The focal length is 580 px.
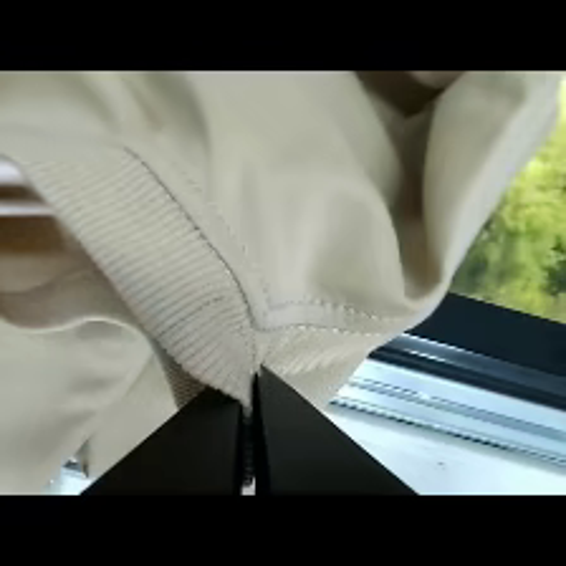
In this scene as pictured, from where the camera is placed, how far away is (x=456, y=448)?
0.415m

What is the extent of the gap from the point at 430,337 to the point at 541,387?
83 mm

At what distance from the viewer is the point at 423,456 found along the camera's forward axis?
16.50 inches

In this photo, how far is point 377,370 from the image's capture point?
0.402 metres

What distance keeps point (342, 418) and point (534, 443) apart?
0.133 m

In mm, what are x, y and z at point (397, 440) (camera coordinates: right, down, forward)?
(110, 91, 418)

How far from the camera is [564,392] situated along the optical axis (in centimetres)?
39.0

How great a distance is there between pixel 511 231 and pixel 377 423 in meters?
0.158

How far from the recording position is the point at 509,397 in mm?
398

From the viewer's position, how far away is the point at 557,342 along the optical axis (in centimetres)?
38.0

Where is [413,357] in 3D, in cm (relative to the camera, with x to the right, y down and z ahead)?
(11.5, 3.0, 39.6)

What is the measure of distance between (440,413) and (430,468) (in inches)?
1.76

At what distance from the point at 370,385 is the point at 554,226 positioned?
0.505ft

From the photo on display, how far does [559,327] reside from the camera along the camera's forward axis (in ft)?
1.238

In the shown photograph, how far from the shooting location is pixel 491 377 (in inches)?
15.54

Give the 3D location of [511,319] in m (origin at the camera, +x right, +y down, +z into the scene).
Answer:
(0.174, 0.003, 0.379)

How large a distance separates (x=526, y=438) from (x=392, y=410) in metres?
0.093

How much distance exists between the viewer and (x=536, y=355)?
0.385 m
